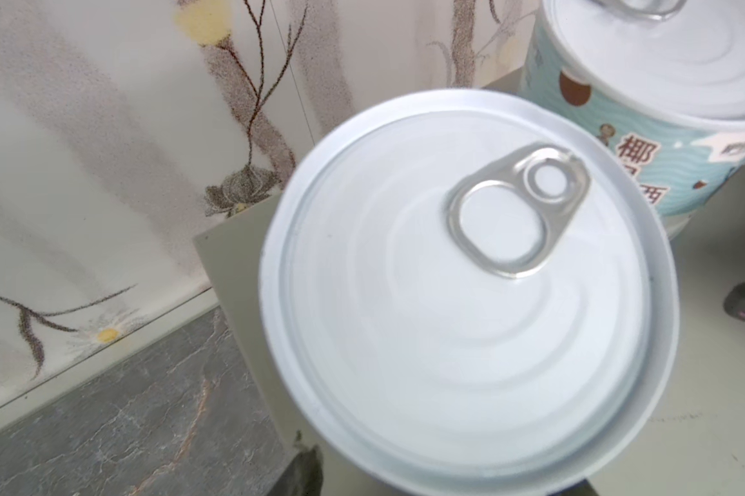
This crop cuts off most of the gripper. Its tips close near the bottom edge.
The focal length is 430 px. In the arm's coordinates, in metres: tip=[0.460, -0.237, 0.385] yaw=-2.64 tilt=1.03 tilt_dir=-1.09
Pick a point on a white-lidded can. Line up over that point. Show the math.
White-lidded can: pixel (468, 276)
Spot straight below the gripper: (425, 482)
Gap right in the picture ≈ 0.007 m
Gap up in the picture ≈ 0.032 m
Picture right, in the arm's axes = (cos(yaw), sin(yaw)) = (cos(-2.64), sin(-2.64)) = (-0.877, -0.481)
Picture up, in the arm's axes = (-sin(yaw), cos(yaw)) = (0.481, -0.877)
Move = gap right * picture right + gap up * picture up = 0.007 * (-0.877, -0.481) + 0.032 * (0.481, -0.877) = (0.009, -0.031) m
New position = tip + move = (0.460, -0.237) + (0.009, -0.031) = (0.469, -0.268) m
Distance to move = sqrt(0.009^2 + (-0.031)^2) = 0.032 m
Lined up before moving (within 0.02 m)? 0.032 >= 0.02, so no
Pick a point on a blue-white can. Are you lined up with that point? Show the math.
Blue-white can: pixel (678, 53)
Spot straight below the gripper: (425, 482)
Gap right in the picture ≈ 0.064 m
Gap up in the picture ≈ 0.087 m
Picture right, in the arm's axes = (cos(yaw), sin(yaw)) = (cos(-2.64), sin(-2.64)) = (-0.877, -0.481)
Picture up, in the arm's axes = (-sin(yaw), cos(yaw)) = (0.481, -0.877)
Move = gap right * picture right + gap up * picture up = 0.064 * (-0.877, -0.481) + 0.087 * (0.481, -0.877) = (-0.014, -0.107) m
New position = tip + move = (0.460, -0.237) + (-0.014, -0.107) = (0.446, -0.344) m
Distance to move = sqrt((-0.014)^2 + (-0.107)^2) = 0.108 m
Lined up (within 0.02 m)? 0.108 >= 0.02, so no
